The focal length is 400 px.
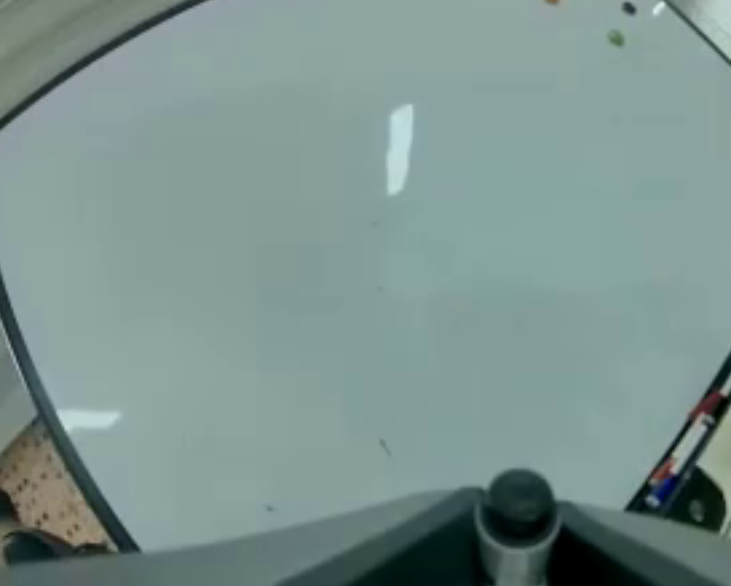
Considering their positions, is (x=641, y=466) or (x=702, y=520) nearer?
(x=641, y=466)

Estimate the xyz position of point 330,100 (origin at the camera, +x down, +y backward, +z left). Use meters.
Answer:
(-0.235, -0.490, 0.053)

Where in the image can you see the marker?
[510,563]

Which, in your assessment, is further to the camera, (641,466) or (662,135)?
(662,135)

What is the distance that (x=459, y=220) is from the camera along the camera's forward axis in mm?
436

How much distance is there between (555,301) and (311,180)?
0.302m

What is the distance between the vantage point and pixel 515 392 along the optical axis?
1.247 ft

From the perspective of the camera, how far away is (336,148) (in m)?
0.469

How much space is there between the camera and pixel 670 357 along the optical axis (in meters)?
0.374

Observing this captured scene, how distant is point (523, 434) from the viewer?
0.367 metres

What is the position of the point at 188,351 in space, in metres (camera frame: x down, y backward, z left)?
(0.057, -0.414, 0.176)

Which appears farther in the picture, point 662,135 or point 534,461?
point 662,135

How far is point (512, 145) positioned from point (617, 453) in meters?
0.388

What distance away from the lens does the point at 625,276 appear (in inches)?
15.97

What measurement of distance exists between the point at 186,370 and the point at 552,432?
36.8 cm

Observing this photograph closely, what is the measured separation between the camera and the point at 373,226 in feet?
1.441

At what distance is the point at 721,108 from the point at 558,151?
390mm

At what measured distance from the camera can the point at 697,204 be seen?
0.429m
